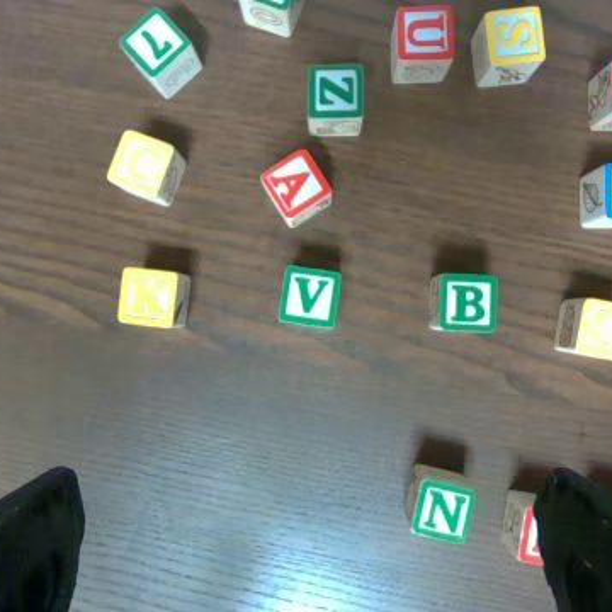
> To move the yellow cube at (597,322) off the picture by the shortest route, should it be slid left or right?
right
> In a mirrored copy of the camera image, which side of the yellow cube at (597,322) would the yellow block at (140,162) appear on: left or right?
right
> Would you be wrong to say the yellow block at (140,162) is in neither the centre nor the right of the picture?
no
